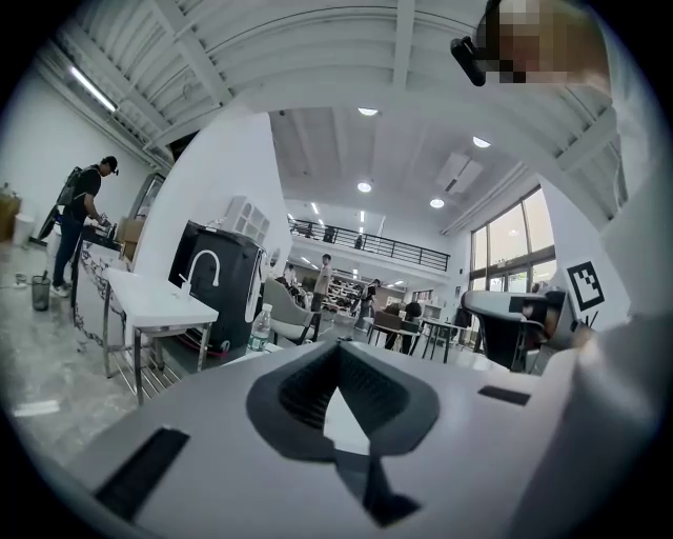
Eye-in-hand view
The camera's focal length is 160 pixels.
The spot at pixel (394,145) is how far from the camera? I'd estimate 417 cm.
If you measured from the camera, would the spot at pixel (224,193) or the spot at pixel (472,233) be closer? The spot at pixel (224,193) is nearer the lens.
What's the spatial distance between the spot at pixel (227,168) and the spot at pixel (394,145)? roughly 484 cm
